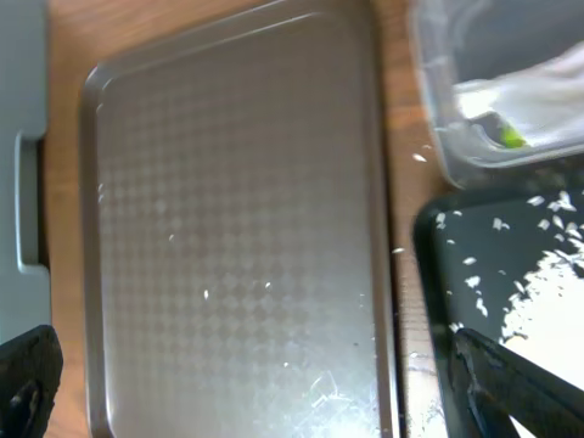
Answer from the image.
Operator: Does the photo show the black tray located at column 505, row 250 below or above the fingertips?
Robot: above
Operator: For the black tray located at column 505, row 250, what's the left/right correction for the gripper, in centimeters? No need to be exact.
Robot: right 16 cm
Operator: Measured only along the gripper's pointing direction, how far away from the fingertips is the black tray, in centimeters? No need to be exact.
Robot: approx. 14 cm
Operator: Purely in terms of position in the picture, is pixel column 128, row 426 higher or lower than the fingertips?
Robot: lower
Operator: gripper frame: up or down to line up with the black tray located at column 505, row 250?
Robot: down
